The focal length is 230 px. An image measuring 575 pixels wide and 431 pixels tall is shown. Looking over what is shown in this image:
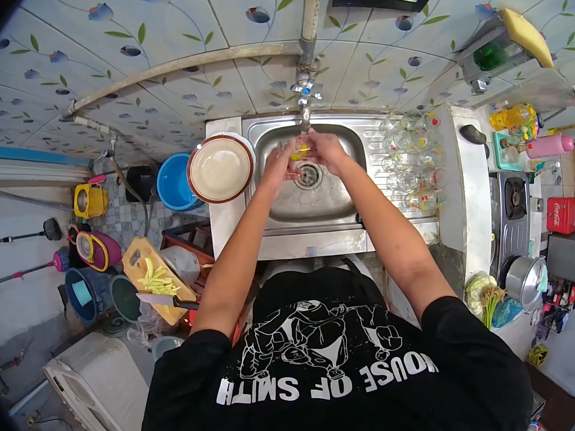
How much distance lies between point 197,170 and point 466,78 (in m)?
0.751

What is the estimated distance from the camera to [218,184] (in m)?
0.678

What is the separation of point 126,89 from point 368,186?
24.27 inches

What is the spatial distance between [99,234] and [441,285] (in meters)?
2.073

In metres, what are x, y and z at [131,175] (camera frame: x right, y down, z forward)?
(-1.122, -0.281, 1.366)

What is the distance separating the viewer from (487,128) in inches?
31.81

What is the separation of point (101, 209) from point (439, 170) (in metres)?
2.117

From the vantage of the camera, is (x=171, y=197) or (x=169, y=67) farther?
(x=171, y=197)

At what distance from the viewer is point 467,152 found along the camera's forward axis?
55.0 centimetres

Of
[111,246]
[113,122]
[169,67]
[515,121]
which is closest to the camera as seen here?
[169,67]

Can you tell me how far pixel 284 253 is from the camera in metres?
0.758

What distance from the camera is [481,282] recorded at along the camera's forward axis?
0.517 metres

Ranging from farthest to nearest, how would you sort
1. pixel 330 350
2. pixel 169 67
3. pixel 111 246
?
pixel 111 246, pixel 169 67, pixel 330 350

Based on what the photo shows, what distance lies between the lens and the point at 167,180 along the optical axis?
3.985 feet

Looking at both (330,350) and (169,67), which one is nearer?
(330,350)

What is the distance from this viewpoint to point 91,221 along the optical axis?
1453 millimetres

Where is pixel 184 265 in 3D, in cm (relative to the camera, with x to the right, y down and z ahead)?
(-36.2, 17.2, 73.9)

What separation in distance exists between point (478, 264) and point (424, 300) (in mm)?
560

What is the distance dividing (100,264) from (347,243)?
163.1 cm

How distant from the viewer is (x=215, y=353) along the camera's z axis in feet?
0.827

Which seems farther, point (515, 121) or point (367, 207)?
point (515, 121)

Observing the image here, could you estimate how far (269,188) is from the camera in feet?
1.617

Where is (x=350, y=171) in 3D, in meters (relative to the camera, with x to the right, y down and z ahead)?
(0.124, -0.088, 0.445)
